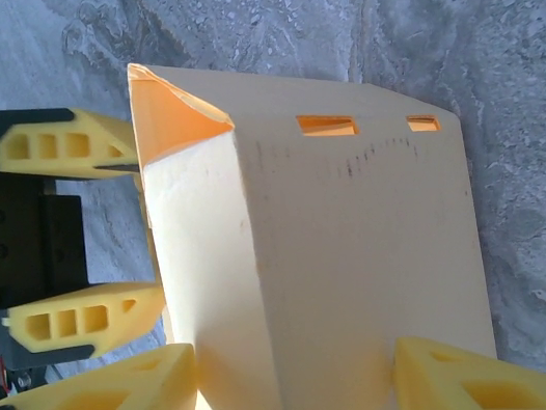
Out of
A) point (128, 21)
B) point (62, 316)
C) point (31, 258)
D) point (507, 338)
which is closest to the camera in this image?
point (507, 338)

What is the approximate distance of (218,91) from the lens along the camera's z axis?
85 millimetres

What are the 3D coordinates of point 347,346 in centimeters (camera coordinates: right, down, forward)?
(1.5, 2.9, 8.3)

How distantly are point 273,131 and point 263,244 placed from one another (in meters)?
0.022

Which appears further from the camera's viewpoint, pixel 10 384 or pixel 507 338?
pixel 10 384

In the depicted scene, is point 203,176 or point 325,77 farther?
point 325,77

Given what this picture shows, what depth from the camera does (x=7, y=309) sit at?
170mm

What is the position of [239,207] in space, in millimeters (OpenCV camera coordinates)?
(-6, 0, 73)

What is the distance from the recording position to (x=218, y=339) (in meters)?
0.084

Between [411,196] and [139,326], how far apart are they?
0.132 m

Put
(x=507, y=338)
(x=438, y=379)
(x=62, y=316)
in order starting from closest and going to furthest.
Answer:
(x=438, y=379) < (x=507, y=338) < (x=62, y=316)

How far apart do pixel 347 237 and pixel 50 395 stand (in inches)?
2.44

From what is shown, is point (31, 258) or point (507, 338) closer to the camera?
point (507, 338)

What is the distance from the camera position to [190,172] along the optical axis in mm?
84

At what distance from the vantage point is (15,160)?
172mm

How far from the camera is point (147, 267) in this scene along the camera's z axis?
27.4 cm

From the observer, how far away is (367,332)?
0.288 ft

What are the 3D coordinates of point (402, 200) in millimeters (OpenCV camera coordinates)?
(34, -1, 105)

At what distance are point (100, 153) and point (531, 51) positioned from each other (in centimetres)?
16.6

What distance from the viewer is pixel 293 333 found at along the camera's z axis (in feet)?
0.245

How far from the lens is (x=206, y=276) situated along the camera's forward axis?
84 millimetres

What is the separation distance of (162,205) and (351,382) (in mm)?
56

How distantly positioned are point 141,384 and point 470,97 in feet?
0.448
